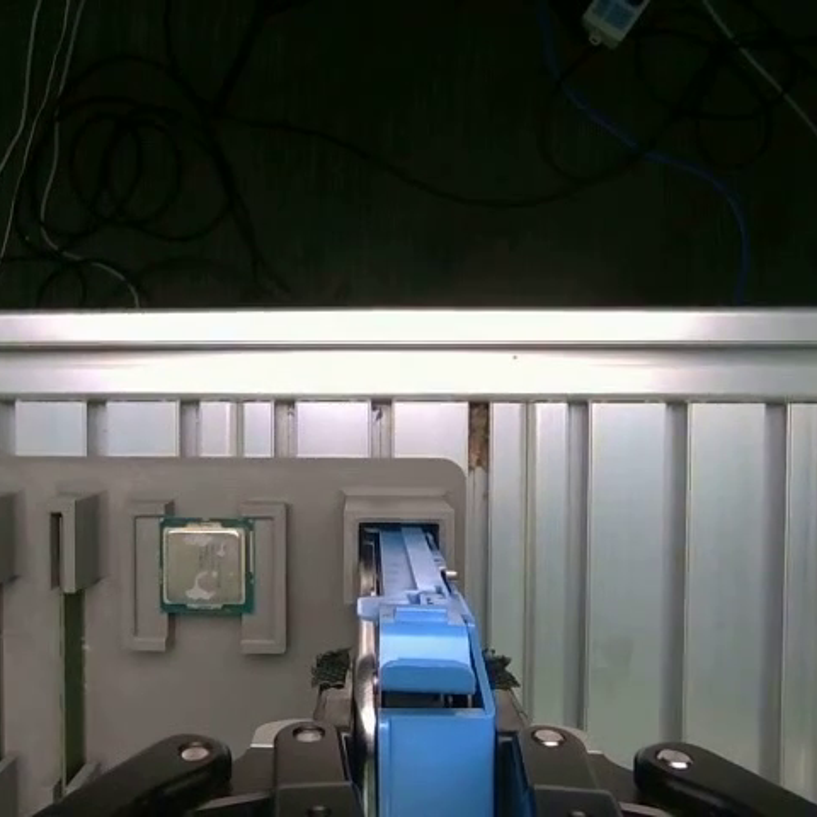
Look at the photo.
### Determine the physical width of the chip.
Roughly 37 millimetres

